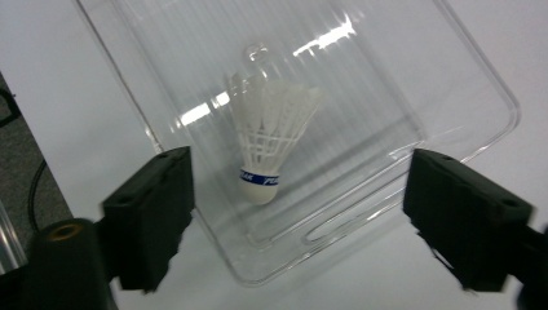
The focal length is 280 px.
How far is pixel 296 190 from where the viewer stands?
0.668 ft

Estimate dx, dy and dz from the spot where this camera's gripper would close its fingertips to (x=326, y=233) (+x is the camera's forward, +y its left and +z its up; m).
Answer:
(0.088, -0.028, -0.049)

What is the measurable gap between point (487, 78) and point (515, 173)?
0.07 metres

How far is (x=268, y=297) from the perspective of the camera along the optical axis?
0.647 ft

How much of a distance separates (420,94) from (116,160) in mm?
232

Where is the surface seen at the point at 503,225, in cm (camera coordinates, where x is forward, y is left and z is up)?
(6.2, -5.1, -1.6)

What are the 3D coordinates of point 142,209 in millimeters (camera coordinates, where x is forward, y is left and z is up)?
(66, 31, -13)

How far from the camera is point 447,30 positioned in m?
0.22

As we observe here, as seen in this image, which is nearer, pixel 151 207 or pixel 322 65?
pixel 151 207

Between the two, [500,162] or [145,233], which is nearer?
[145,233]

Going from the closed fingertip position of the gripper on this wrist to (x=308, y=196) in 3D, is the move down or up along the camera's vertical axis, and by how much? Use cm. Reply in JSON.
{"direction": "down", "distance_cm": 2.3}

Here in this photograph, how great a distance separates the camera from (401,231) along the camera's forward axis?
202 mm

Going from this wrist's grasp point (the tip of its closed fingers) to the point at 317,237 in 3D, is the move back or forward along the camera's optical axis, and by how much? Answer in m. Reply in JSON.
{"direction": "forward", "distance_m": 0.088}

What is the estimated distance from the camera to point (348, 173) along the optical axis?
20.5 centimetres

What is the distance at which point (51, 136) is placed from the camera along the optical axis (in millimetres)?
207

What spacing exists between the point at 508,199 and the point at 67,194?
9.87 inches

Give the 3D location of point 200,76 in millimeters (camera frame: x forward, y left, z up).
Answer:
(210, 55, 59)

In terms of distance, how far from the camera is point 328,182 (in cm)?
20.4

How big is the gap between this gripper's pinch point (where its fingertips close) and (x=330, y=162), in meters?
0.10

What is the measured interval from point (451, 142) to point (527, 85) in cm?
7.6

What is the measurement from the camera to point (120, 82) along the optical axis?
0.690 feet

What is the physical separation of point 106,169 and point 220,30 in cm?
13.4

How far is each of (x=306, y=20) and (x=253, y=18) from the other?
0.134 feet

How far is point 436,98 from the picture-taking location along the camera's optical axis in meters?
0.21

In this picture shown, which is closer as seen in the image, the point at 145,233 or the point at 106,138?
the point at 145,233
